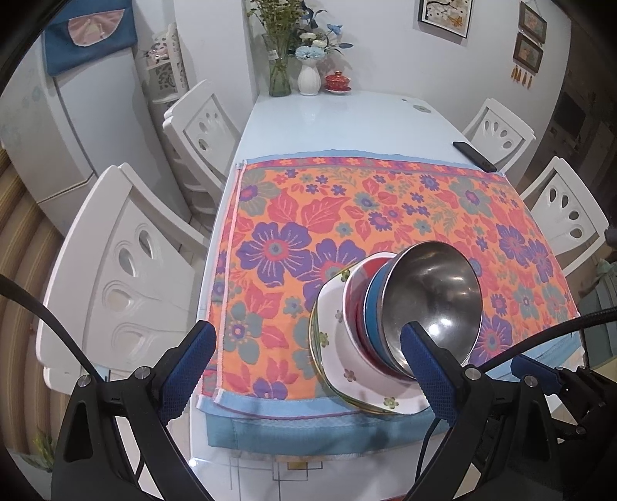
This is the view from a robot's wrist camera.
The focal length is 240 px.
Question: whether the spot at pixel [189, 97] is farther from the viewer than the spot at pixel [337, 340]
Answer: Yes

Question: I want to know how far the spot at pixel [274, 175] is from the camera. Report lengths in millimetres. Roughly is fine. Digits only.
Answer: 462

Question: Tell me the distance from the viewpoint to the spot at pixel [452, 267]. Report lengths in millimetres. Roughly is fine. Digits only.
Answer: 188

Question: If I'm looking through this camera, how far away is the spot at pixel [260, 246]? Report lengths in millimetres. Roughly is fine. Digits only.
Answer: 359

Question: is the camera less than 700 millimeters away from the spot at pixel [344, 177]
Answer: Yes

